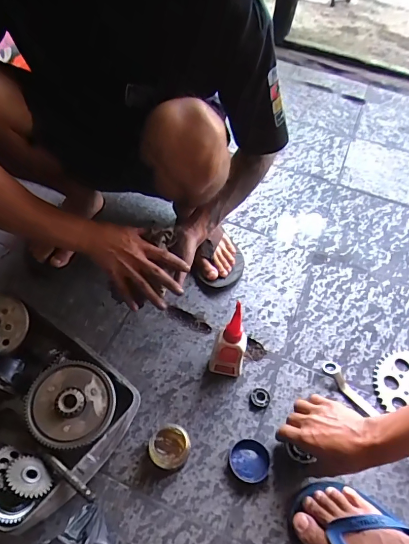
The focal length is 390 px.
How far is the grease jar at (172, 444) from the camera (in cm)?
58.9
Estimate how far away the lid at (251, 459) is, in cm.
59.8
